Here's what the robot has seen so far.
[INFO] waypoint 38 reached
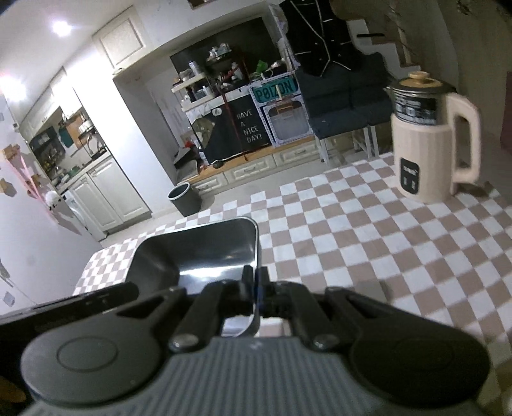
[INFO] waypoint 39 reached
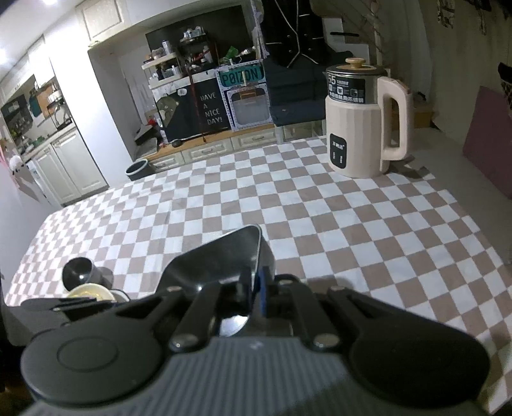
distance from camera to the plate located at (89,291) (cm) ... 28.6
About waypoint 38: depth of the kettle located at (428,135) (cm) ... 28.0
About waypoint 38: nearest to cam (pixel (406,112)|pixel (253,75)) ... pixel (406,112)
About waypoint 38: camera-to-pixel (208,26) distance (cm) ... 142.1
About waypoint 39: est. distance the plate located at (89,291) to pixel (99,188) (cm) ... 248.8
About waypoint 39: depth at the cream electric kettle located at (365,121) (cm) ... 36.3
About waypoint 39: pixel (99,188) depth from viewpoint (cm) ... 223.0
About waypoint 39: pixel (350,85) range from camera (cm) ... 33.4
